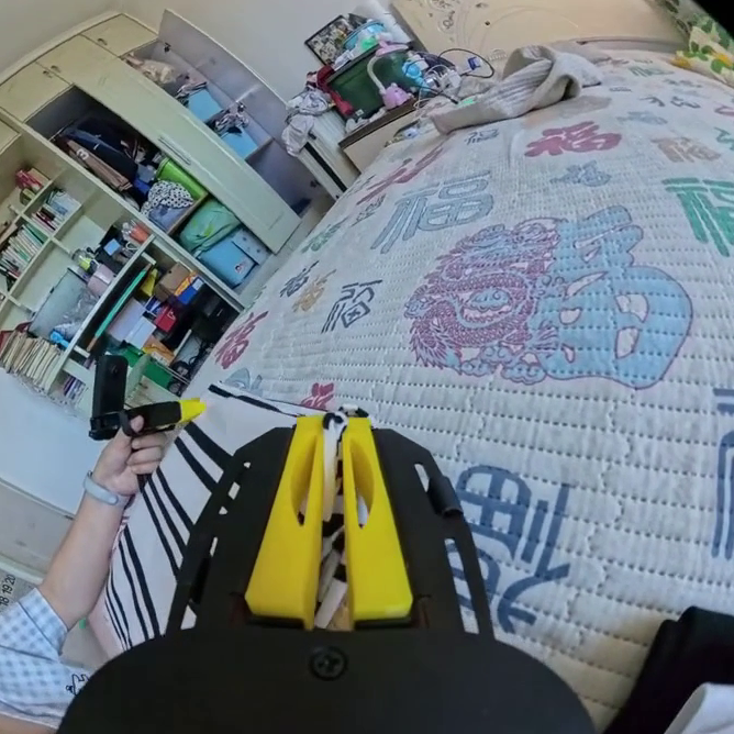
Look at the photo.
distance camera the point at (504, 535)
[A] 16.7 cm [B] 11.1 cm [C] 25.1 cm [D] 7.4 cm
[B]
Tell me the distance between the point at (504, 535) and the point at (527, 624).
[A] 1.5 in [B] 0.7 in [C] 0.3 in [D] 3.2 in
[A]
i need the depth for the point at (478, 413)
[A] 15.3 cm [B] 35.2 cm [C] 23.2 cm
[A]
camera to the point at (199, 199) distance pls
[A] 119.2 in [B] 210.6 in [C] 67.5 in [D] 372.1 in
[C]
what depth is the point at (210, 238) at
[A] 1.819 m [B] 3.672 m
[A]
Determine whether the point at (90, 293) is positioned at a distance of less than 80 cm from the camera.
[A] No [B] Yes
[A]
